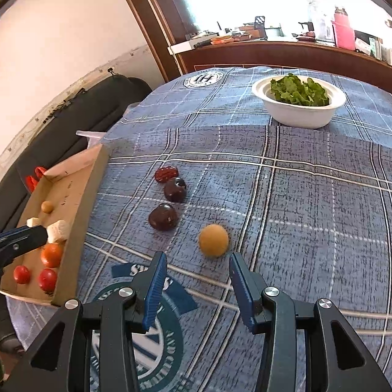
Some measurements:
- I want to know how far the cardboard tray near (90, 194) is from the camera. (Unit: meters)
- 0.259 m
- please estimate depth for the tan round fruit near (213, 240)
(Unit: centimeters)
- 15.0 cm
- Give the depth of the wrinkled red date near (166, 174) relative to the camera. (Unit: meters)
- 0.232 m
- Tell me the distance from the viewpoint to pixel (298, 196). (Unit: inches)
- 6.6 in
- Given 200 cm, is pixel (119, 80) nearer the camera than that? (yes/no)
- yes
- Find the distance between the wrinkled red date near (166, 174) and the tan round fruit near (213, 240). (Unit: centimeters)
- 11.6 cm
